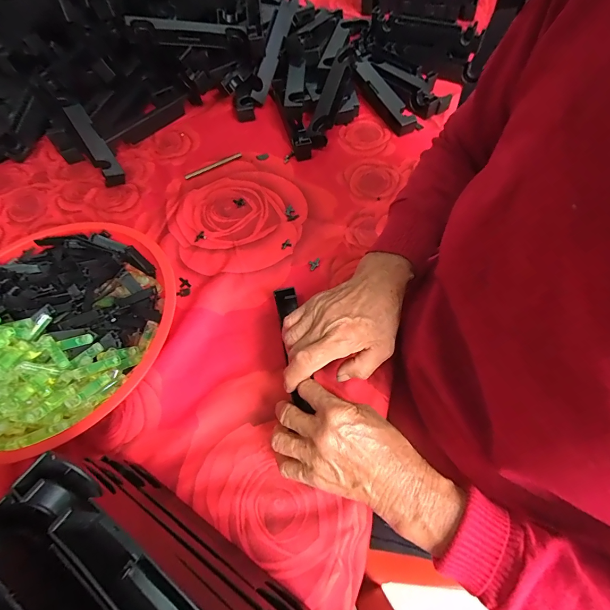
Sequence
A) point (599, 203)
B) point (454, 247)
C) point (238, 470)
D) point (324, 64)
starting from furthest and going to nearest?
point (324, 64) → point (238, 470) → point (454, 247) → point (599, 203)

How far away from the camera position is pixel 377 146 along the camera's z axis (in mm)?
569

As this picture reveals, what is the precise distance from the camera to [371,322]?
29.9 cm

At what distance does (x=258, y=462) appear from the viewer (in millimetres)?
321

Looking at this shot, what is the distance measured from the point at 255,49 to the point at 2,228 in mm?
488

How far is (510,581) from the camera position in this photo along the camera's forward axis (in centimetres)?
21.4

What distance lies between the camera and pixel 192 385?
360 mm

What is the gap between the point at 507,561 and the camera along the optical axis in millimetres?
217

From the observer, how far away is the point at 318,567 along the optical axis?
277mm

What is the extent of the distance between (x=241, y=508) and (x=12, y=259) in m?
0.361

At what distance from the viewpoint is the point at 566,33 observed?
186 millimetres

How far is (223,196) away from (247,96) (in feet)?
0.765

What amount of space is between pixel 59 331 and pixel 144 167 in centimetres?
35.2

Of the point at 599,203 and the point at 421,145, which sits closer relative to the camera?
the point at 599,203

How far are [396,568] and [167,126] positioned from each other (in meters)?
0.777

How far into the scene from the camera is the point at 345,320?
29.1cm

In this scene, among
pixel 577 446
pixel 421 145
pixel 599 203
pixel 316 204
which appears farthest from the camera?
pixel 421 145

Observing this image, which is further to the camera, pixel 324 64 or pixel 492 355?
pixel 324 64

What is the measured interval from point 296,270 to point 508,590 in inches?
13.39

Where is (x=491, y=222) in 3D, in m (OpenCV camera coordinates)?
(0.121, -0.053, 0.224)

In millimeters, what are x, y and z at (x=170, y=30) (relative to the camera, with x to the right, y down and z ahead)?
(-223, -455, 572)

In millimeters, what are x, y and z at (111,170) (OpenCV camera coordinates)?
(-298, -207, 531)

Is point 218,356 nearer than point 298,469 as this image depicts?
No
